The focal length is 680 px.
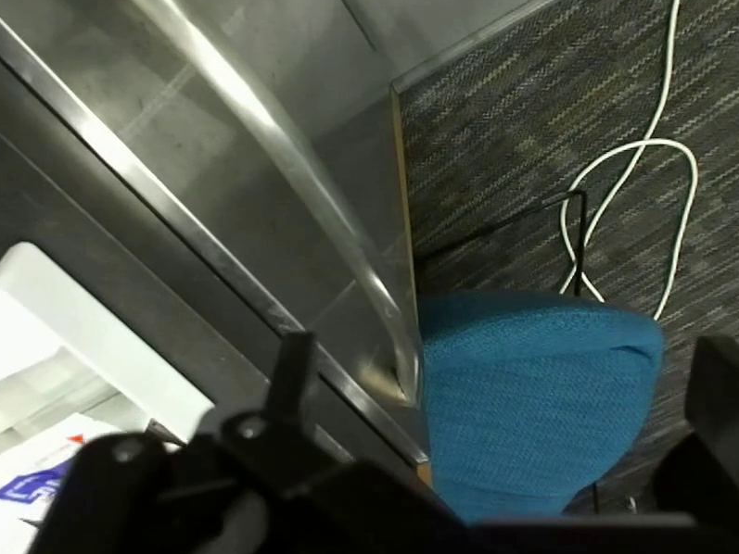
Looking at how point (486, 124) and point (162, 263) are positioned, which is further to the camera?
point (486, 124)

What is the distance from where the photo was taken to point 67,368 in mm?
372

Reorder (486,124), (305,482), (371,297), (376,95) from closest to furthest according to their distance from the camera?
(305,482)
(371,297)
(376,95)
(486,124)

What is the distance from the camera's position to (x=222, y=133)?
1.356 feet

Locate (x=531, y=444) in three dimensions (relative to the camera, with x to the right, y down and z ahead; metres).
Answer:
(0.306, 0.315, 1.271)

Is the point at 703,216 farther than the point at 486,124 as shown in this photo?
Yes

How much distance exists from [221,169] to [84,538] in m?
0.34

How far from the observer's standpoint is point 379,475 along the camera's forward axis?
0.09 metres

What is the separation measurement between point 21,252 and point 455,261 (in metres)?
1.22

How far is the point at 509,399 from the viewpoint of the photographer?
3.905 feet

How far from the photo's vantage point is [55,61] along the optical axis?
0.33 metres

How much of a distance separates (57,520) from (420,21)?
3.836 ft

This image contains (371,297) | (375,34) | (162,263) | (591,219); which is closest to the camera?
(162,263)

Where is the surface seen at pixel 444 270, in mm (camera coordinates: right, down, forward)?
(167, -13, 1507)

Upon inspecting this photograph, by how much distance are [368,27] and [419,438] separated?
831 millimetres

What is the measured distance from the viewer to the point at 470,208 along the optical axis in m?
1.41

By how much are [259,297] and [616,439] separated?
1013 mm

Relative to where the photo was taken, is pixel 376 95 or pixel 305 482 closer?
pixel 305 482

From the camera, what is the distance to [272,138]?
0.38m

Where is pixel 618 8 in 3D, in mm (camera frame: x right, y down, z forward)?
(423, -455, 1149)

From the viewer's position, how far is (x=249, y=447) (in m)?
0.11

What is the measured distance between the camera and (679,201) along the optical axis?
1.41 meters

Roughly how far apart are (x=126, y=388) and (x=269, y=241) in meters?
0.13
